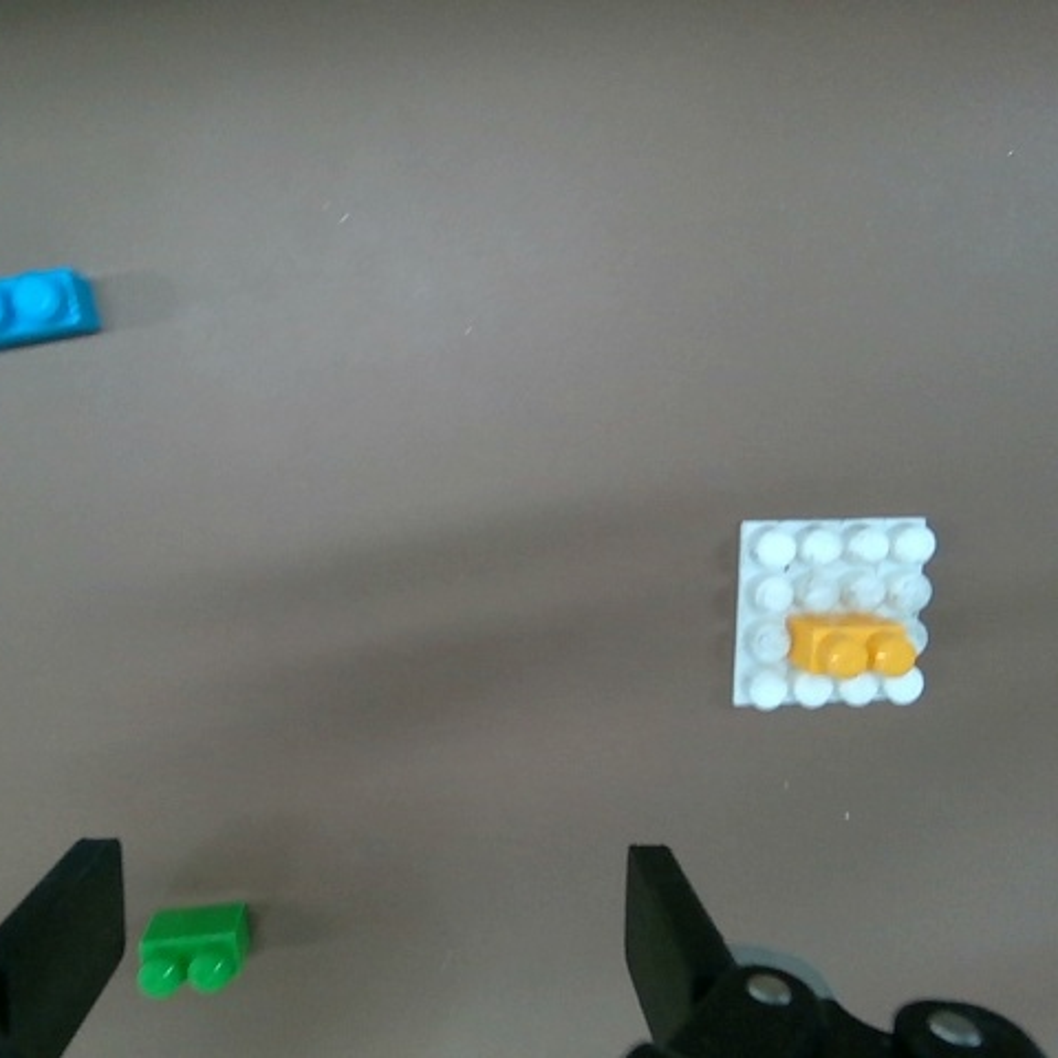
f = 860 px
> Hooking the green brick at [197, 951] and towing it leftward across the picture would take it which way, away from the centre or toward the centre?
Away from the centre.
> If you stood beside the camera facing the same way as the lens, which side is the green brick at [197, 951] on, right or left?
Left.
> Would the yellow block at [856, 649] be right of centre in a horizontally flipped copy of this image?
No.
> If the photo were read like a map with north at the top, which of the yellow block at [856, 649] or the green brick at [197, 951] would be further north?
The yellow block.
